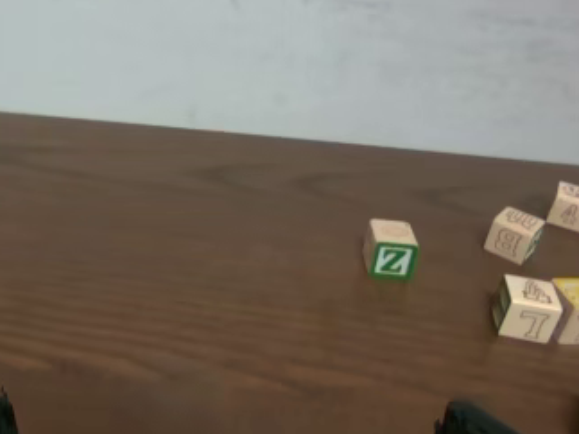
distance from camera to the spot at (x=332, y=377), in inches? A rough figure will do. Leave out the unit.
13
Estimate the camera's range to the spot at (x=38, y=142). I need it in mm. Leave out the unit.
530
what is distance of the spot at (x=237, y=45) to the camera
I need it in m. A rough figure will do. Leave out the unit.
0.56
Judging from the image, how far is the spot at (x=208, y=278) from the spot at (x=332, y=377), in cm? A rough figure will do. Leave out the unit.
11
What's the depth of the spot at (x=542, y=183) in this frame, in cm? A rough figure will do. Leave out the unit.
59
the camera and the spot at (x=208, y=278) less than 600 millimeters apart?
Yes
